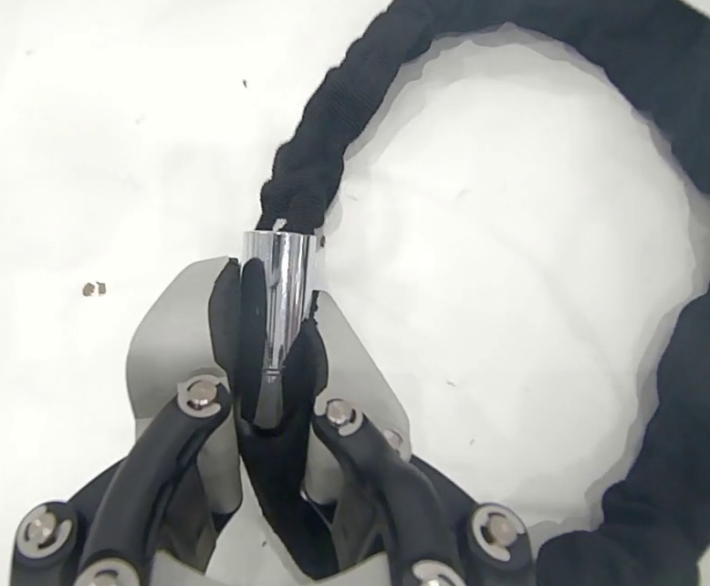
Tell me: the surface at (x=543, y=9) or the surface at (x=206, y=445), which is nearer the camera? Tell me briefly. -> The surface at (x=206, y=445) is closest.
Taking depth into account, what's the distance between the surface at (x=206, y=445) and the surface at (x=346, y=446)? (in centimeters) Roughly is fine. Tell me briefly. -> The distance is about 3 cm.
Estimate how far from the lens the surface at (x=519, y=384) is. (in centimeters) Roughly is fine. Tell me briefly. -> Its depth is about 14 cm.
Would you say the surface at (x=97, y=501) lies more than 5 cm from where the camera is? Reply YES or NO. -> YES.
